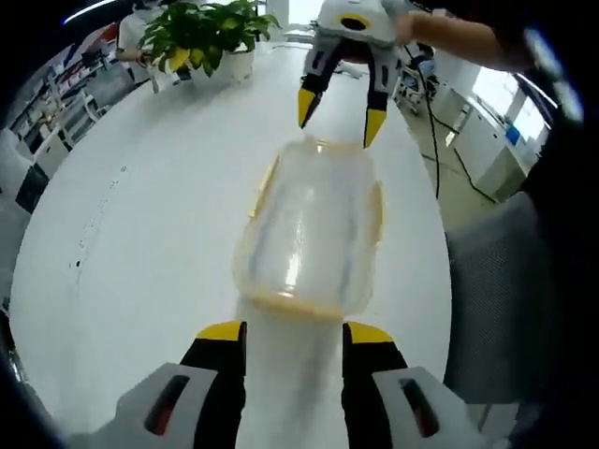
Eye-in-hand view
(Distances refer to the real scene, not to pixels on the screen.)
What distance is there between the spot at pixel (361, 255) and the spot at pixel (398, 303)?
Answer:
approx. 0.076 meters
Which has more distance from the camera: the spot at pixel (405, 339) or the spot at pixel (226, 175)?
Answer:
the spot at pixel (226, 175)
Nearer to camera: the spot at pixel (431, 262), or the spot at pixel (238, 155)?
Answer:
the spot at pixel (431, 262)
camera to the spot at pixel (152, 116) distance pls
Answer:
approx. 0.369 meters
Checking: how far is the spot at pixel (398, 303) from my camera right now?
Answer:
approx. 0.206 meters
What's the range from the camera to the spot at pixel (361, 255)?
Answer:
approx. 0.231 meters
